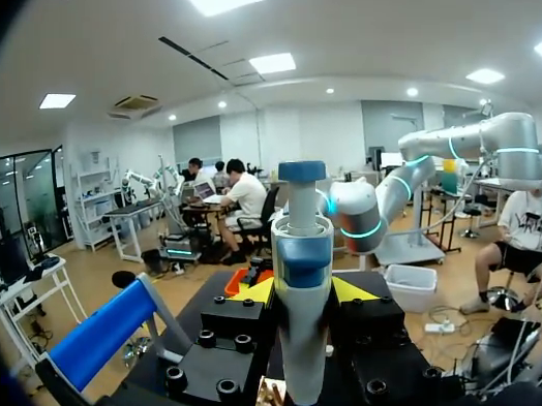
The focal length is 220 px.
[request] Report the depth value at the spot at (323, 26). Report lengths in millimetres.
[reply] approximately 1745 mm
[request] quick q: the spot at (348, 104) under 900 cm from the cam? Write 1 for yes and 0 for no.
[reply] 1
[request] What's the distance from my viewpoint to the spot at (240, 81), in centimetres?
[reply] approximately 344.4 cm
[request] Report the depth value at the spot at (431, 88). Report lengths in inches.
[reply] approximately 120.6 in
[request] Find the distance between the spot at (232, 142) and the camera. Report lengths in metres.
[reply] approximately 5.631 m
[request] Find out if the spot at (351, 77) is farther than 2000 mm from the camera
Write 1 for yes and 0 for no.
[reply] 1
